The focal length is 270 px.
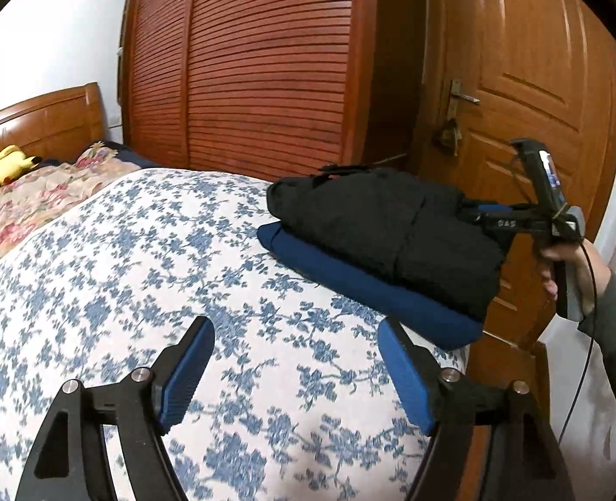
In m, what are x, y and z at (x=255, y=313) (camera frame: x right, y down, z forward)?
(-0.069, 0.083, 0.345)

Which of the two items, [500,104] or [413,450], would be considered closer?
[413,450]

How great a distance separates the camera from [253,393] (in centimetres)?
24.3

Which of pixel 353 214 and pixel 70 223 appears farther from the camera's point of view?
pixel 70 223

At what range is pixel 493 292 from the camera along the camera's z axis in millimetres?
243

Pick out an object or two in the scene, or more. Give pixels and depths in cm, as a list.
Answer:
- floral bedspread [128,266]: 39.6 cm
- folded black garment [389,226]: 30.6 cm

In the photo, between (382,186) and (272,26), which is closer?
(382,186)

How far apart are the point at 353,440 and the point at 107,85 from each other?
7.304 ft

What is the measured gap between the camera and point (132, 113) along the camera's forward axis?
1147 mm

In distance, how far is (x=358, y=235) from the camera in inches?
12.32

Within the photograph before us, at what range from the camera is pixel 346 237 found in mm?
319

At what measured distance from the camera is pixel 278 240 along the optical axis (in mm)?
388

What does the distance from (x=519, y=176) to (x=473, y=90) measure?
35.9cm

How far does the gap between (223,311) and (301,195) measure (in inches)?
7.55

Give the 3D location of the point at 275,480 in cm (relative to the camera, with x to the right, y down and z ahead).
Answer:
(-2.5, 19.9, 16.7)

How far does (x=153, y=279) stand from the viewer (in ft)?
1.256

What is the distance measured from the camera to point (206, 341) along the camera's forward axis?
0.102 m

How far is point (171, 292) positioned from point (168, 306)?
0.028 metres
